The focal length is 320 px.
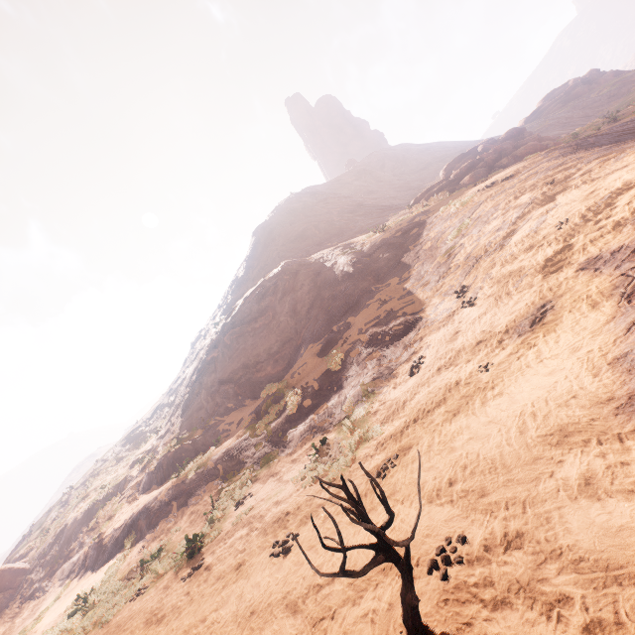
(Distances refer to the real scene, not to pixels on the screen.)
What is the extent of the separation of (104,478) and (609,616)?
38626mm

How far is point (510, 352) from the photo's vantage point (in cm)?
712

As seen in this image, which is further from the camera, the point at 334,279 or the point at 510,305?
the point at 334,279

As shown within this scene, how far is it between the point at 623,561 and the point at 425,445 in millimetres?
3904

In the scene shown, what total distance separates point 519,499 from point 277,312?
2076cm

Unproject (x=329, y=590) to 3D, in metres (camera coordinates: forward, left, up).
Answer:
(4.89, -0.19, -4.21)

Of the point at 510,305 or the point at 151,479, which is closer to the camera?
the point at 510,305

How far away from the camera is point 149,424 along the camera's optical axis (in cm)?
3709

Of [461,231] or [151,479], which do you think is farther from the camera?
[151,479]

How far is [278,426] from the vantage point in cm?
1436

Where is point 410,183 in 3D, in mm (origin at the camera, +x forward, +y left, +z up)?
(51938, -15175, 21992)

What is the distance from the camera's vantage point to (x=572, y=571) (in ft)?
9.87

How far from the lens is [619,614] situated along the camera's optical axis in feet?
8.36

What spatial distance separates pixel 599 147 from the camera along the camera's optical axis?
43.0 ft

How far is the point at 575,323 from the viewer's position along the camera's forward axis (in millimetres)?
6180

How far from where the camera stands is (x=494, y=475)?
4695 millimetres

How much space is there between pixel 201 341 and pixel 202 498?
91.6 ft

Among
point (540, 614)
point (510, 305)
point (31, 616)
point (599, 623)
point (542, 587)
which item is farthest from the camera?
point (31, 616)

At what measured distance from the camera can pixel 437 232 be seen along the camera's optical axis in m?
16.2

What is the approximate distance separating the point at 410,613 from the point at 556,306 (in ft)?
21.9

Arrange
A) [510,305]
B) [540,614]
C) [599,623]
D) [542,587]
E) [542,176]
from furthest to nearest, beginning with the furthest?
1. [542,176]
2. [510,305]
3. [542,587]
4. [540,614]
5. [599,623]

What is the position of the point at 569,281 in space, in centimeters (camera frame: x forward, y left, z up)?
(738, -584, 84)

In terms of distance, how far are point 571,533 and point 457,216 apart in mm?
14813
